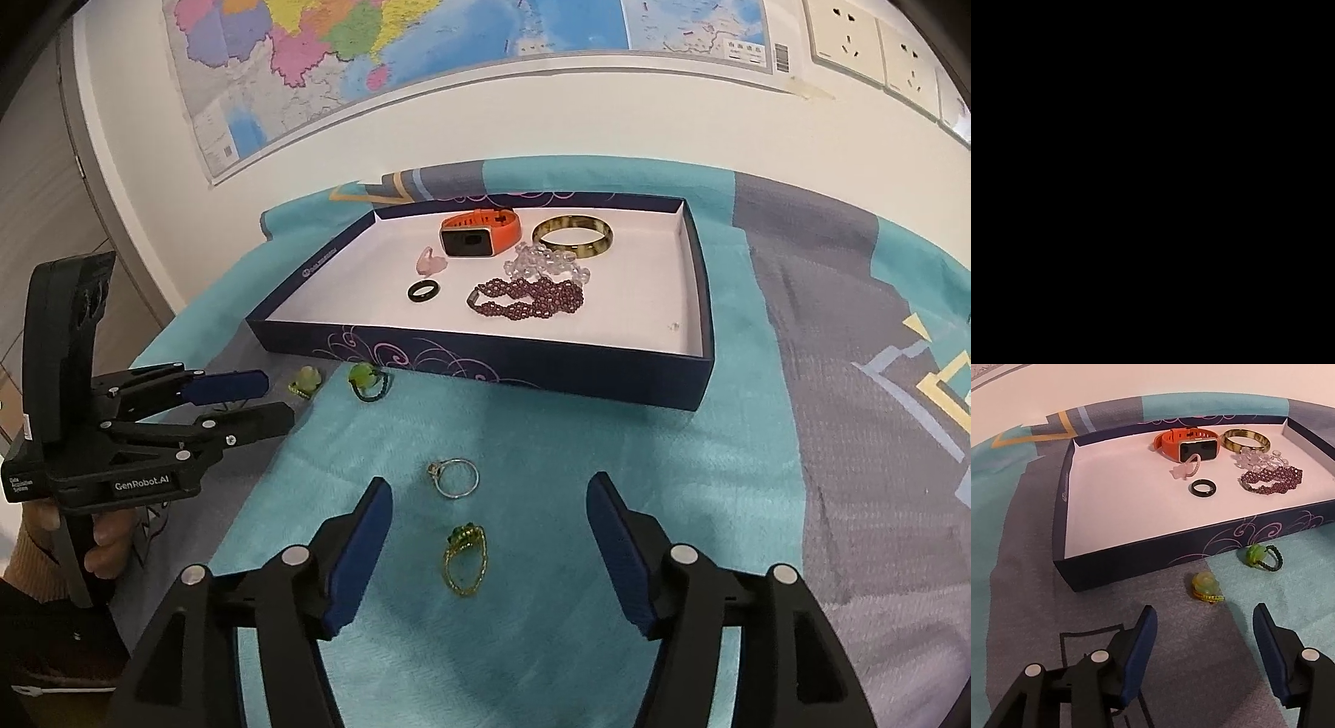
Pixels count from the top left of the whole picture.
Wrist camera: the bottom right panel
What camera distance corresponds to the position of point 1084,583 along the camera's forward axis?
144mm

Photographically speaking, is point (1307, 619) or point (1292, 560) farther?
point (1292, 560)

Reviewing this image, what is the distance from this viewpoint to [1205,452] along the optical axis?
0.231 meters

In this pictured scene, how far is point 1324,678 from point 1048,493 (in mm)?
256

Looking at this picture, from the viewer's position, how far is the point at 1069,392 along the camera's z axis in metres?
0.283

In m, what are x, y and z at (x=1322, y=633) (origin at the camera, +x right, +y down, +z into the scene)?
(0.100, 0.054, 0.110)

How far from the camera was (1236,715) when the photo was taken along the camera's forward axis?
9.1 centimetres

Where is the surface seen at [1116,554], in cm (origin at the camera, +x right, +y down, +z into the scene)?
(-2.0, 0.5, 13.3)

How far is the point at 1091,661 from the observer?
0.248 feet

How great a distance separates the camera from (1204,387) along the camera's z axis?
0.306m

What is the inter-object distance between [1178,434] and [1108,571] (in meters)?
0.198

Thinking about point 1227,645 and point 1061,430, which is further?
point 1061,430

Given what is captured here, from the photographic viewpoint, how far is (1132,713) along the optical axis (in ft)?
0.325

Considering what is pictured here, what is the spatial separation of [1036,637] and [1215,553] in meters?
0.131

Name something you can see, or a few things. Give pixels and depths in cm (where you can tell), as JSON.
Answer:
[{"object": "orange watch", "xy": [1189, 446], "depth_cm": 22.3}, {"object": "green bead ring", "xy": [1260, 557]}, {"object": "purple bead bracelet", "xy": [1272, 479]}, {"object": "pale yellow-green ring", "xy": [1207, 588]}, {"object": "amber bangle", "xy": [1245, 440]}, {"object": "dark blue box", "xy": [1164, 554], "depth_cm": 14.2}]

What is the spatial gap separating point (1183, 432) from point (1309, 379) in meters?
0.300

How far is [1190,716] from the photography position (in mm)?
95

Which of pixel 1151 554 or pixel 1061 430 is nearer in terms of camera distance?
pixel 1151 554
